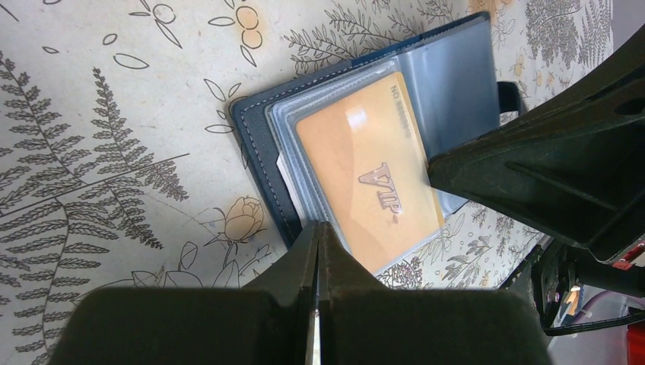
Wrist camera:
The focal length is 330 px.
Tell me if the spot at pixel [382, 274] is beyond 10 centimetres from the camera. yep
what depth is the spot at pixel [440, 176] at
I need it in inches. The spot at pixel [440, 176] sits about 6.2 inches away.
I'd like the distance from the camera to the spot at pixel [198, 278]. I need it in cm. Depth: 12.4 centimetres.
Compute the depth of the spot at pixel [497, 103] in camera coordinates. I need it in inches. About 7.7 inches.
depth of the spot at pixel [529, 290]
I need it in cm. 32.2 centimetres.
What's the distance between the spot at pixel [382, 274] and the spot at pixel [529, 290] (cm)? About 22.2 centimetres, straight-line.
